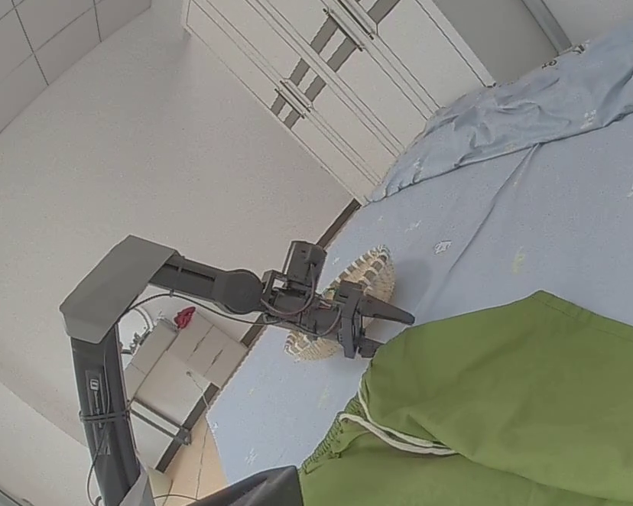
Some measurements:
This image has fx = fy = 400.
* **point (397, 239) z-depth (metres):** 0.97
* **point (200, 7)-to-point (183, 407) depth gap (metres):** 1.27
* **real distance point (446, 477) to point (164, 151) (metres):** 3.60
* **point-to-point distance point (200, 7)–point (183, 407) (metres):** 3.01
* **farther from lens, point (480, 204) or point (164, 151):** point (164, 151)
